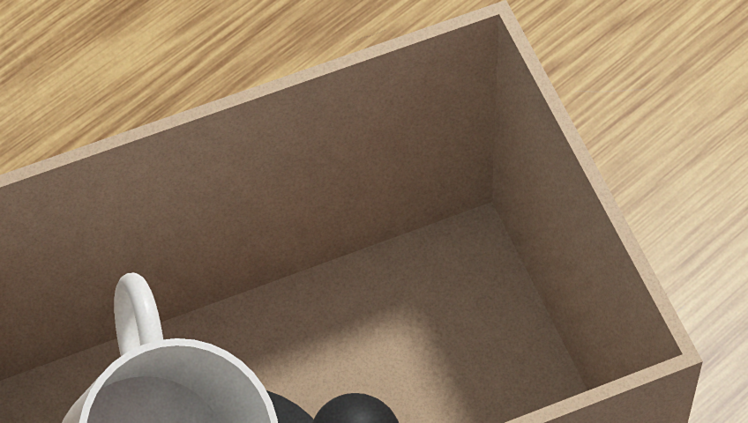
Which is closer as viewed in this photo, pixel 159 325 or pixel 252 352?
pixel 159 325

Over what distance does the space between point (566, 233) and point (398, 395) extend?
0.132m

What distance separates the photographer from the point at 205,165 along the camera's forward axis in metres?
0.940

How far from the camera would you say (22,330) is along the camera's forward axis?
99.8 cm

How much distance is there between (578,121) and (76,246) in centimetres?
29.7

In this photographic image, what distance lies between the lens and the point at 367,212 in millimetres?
1034

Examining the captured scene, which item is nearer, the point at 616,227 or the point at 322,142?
the point at 616,227

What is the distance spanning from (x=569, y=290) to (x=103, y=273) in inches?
8.83

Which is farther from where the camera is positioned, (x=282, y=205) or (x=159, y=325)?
(x=282, y=205)

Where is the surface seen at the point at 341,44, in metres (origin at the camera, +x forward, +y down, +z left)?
(1.133, -0.093, 0.018)

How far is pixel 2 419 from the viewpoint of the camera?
101.9 cm

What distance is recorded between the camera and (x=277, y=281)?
105.4 centimetres

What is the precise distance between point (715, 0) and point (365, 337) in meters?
0.286

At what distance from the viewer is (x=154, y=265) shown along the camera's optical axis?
996 millimetres

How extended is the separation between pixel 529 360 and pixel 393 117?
15.0cm

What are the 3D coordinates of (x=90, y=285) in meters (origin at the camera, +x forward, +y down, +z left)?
(0.988, 0.036, 0.137)

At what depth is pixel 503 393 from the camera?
3.340 ft

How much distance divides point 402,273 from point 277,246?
0.232 feet

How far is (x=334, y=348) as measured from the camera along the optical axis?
1.034 meters

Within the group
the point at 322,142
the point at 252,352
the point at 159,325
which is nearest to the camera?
the point at 159,325

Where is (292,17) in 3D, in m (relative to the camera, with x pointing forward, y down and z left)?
(1.144, -0.109, 0.046)

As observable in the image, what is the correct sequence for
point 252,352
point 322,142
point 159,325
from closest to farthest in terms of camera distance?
1. point 159,325
2. point 322,142
3. point 252,352

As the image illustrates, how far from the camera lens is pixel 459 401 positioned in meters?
1.017
